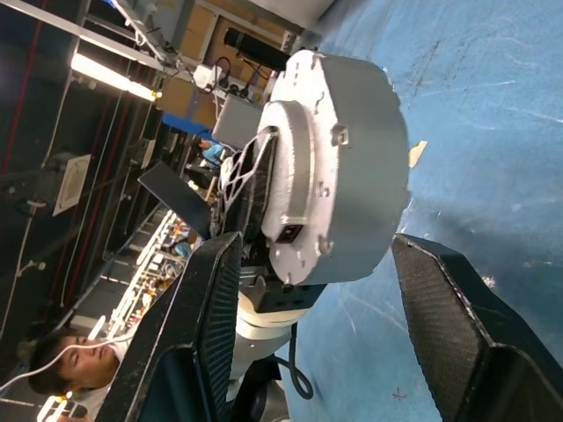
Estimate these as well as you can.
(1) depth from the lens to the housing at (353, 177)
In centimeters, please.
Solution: I'd say 8.7 cm.
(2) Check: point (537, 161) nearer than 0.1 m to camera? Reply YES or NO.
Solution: NO
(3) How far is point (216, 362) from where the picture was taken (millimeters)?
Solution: Point (216, 362) sits about 71 mm away.
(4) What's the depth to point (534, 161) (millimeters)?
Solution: I'd estimate 181 mm.
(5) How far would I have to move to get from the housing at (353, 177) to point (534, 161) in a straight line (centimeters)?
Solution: That's roughly 15.1 cm.
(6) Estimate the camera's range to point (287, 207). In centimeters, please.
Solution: Looks like 10.4 cm.
